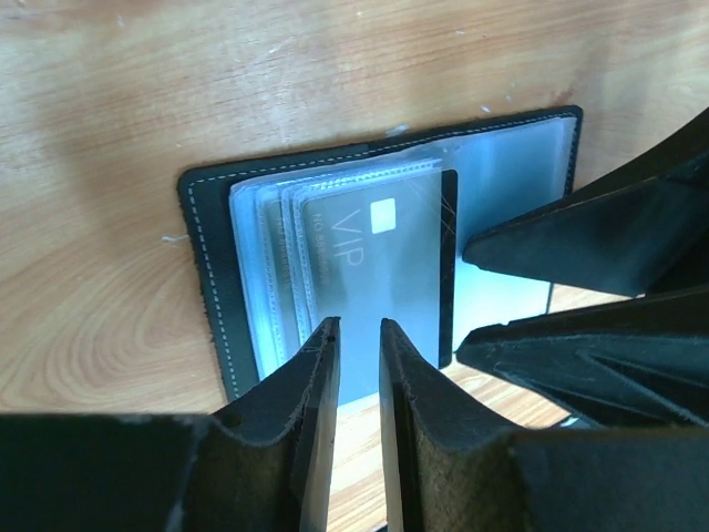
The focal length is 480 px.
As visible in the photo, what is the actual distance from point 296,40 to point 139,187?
6.0cm

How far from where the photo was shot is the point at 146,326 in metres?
0.15

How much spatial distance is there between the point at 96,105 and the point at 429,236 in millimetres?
114

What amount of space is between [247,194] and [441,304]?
3.70 inches

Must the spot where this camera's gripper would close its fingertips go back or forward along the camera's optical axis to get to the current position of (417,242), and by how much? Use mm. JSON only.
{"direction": "forward", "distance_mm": 29}

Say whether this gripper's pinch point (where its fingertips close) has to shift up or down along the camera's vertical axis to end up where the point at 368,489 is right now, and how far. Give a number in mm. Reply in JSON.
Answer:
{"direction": "down", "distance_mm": 94}

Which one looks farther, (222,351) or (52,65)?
(222,351)

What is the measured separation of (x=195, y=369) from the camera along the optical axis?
0.16 m

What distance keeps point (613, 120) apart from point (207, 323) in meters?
0.19

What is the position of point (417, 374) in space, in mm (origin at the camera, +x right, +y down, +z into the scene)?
(13, 22, 98)

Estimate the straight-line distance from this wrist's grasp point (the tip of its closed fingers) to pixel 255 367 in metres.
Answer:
0.04

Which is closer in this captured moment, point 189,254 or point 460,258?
point 189,254

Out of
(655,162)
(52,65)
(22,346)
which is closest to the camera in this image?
(52,65)

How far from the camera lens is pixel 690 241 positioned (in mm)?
168

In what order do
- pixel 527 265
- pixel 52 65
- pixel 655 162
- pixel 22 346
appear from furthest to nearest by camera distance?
pixel 527 265 → pixel 655 162 → pixel 22 346 → pixel 52 65

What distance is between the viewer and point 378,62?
148 mm

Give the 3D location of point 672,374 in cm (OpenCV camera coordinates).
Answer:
(9.0, 3.1, 13.3)

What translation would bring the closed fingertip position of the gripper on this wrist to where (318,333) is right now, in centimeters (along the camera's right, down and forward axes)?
(-1.1, -0.1, -2.2)

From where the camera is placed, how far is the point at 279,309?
163mm

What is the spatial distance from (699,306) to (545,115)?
97 mm

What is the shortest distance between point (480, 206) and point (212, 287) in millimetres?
104

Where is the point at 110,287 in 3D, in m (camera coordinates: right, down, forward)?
(-0.071, 0.006, 0.140)

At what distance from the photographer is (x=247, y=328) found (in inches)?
6.32

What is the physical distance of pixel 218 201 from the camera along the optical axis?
141mm

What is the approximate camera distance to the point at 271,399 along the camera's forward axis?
84 mm

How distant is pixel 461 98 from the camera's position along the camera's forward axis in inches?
6.56
